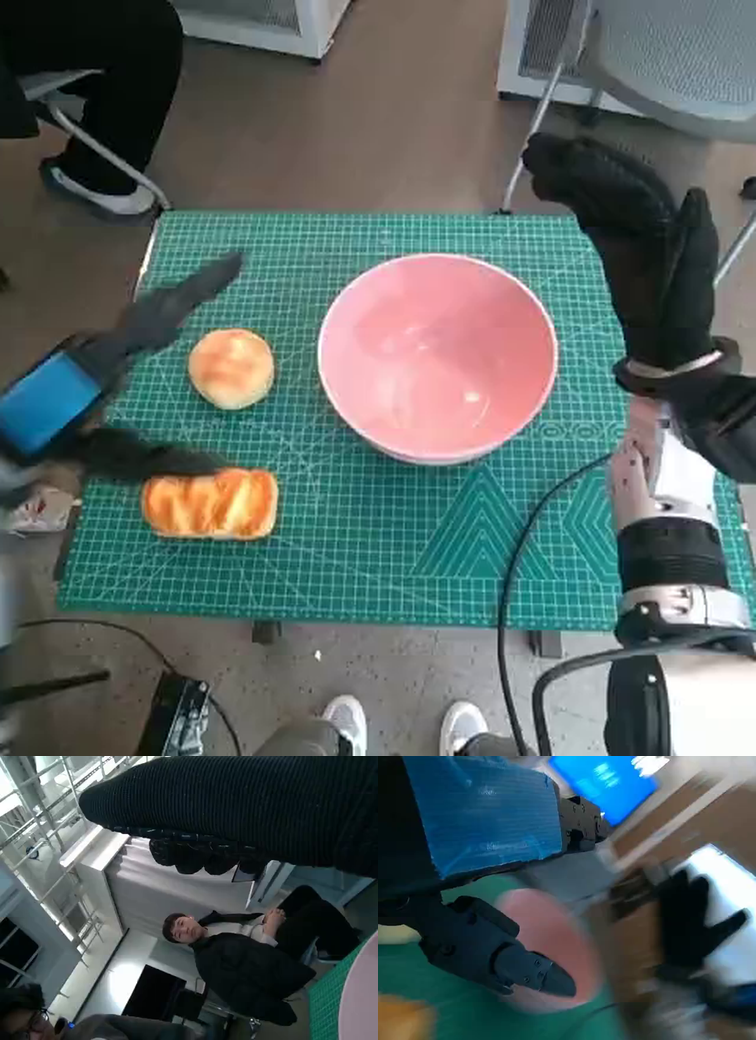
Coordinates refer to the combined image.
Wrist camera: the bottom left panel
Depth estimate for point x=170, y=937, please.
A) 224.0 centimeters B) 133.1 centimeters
B)
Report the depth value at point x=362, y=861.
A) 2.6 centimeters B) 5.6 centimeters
B)
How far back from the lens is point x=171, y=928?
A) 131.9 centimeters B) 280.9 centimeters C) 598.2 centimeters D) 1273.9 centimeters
A)
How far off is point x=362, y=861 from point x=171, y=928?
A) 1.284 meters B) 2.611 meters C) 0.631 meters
A)
